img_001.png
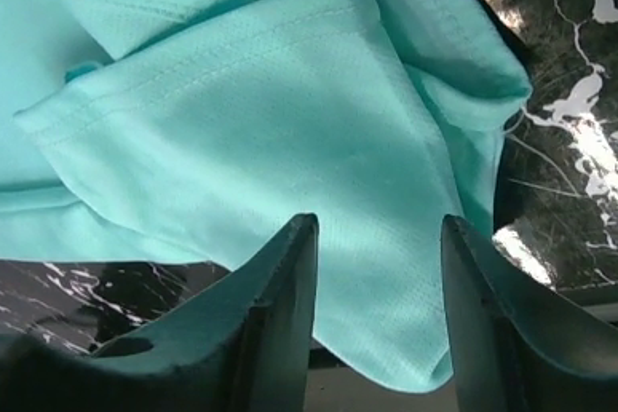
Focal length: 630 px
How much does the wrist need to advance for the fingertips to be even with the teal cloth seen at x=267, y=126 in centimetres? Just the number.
3.9

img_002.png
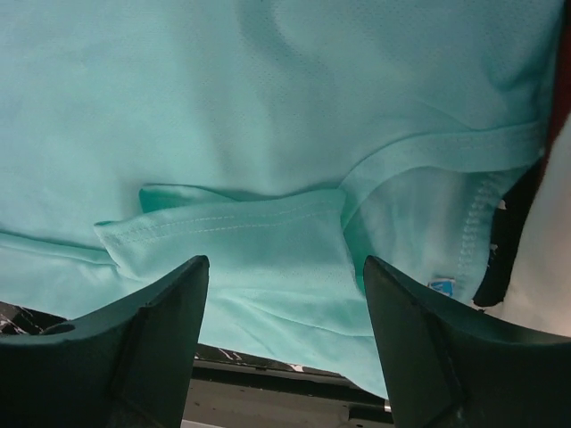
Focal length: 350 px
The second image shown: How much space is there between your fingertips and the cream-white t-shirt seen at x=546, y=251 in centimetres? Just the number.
9.5

